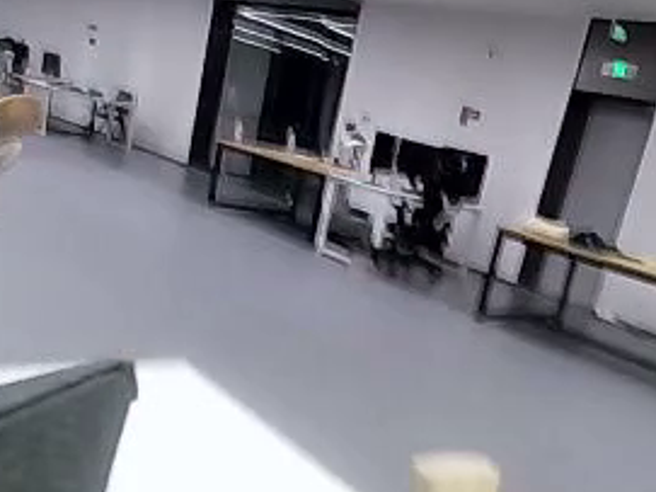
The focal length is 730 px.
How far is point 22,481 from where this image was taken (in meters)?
0.076

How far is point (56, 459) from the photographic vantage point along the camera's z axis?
0.270 feet

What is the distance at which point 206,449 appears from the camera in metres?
0.693

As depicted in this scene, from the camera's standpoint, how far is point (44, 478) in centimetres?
8.0

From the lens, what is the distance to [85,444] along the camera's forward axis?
0.088 meters
